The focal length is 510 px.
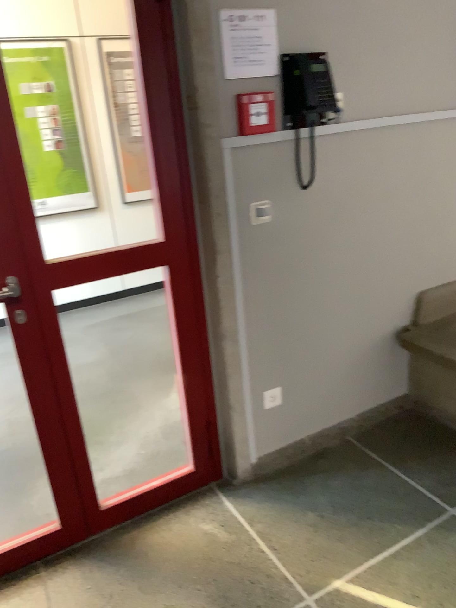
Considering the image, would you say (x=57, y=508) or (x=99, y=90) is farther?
(x=99, y=90)

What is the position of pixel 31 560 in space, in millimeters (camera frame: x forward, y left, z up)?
(1900, 740, -965)

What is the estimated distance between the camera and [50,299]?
1.68m

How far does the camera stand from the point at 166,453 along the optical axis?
247 centimetres

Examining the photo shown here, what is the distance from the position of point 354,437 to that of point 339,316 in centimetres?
61

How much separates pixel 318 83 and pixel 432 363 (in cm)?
136

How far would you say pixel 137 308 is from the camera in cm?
439

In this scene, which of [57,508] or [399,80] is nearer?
[57,508]

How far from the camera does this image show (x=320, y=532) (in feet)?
6.28

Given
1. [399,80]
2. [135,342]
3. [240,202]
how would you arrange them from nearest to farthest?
[240,202] → [399,80] → [135,342]

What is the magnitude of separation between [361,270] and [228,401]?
0.84 metres

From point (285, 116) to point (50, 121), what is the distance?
9.19ft

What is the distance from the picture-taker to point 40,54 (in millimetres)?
3832

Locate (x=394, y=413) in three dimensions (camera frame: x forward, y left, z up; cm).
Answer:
(259, -84, -57)

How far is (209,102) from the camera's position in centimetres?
172

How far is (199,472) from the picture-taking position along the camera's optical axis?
2186mm

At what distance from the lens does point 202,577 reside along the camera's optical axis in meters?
1.77

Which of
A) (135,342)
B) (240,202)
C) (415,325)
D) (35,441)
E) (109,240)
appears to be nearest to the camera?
(240,202)

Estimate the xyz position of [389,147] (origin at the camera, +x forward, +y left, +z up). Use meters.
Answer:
(2.17, -0.69, 0.66)

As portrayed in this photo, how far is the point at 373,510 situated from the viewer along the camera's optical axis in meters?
2.00

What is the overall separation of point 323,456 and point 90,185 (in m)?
3.01

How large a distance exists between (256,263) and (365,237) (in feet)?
1.88

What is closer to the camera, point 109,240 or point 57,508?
point 57,508
